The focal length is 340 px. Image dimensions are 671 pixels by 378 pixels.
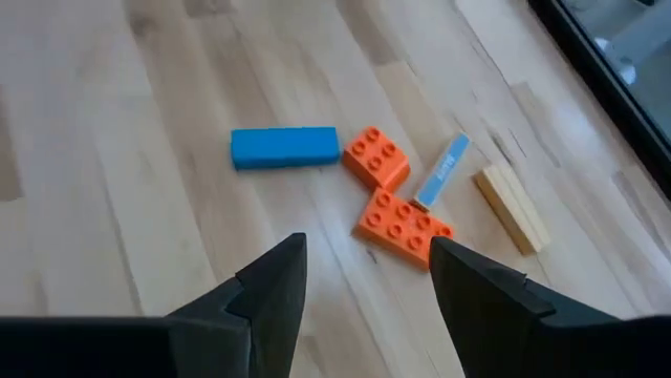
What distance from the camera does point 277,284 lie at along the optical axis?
7.1 centimetres

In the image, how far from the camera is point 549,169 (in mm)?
303

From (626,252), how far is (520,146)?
0.126 metres

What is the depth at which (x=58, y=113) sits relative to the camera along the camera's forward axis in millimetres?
227

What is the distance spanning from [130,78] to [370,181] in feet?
0.627

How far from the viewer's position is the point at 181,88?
0.253 metres

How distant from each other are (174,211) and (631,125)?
0.421 meters

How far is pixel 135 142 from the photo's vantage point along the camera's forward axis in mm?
232

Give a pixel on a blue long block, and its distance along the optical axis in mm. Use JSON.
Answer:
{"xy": [285, 147], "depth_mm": 238}

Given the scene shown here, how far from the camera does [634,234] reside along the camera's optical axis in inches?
11.75

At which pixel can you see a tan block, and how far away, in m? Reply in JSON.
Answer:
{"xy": [512, 210], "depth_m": 0.263}

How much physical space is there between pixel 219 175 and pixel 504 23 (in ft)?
1.092

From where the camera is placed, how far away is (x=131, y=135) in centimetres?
23.3

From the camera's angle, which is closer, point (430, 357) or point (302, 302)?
point (302, 302)

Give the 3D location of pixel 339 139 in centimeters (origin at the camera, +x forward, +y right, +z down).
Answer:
(26.7, 0.0, -4.1)

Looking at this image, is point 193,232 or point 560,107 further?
point 560,107

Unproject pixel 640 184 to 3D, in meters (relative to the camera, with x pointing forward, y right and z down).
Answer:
(0.321, 0.286, -0.007)

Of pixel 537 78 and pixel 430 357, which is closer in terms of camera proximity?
pixel 430 357

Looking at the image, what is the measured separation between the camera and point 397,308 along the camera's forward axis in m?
0.231
